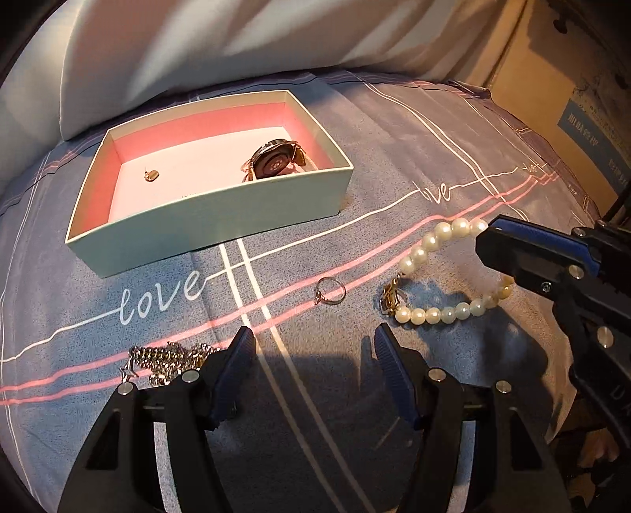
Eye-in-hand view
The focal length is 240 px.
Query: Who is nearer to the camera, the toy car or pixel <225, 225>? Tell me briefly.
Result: No toy car in view, so I can't say.
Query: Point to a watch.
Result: <275, 160>
